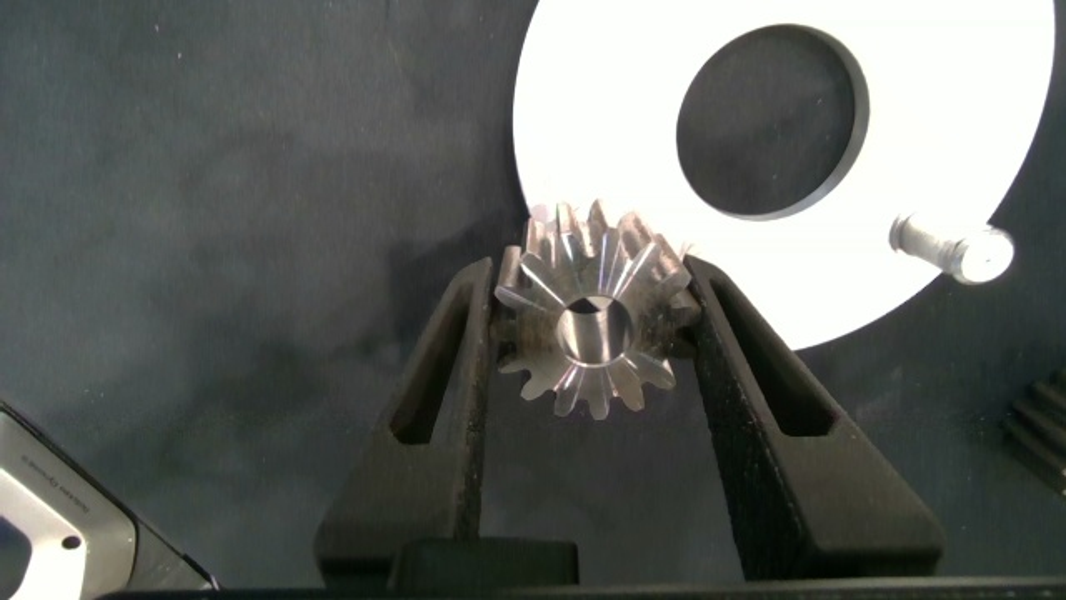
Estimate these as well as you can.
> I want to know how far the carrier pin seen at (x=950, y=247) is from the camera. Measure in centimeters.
13.3
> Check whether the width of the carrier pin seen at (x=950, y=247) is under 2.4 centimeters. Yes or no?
Yes
